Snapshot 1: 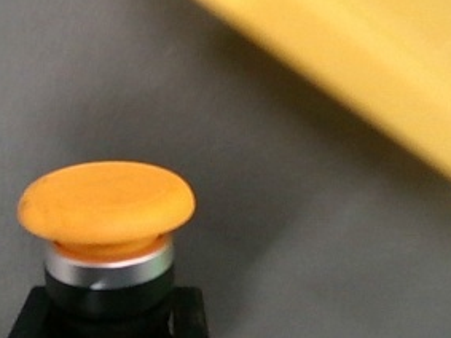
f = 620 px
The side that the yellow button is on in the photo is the left.
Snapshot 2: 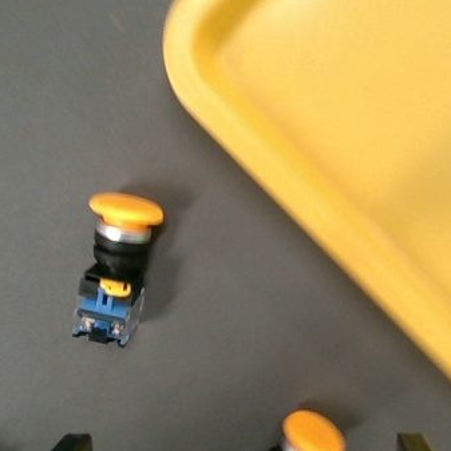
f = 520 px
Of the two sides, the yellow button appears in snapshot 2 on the right.
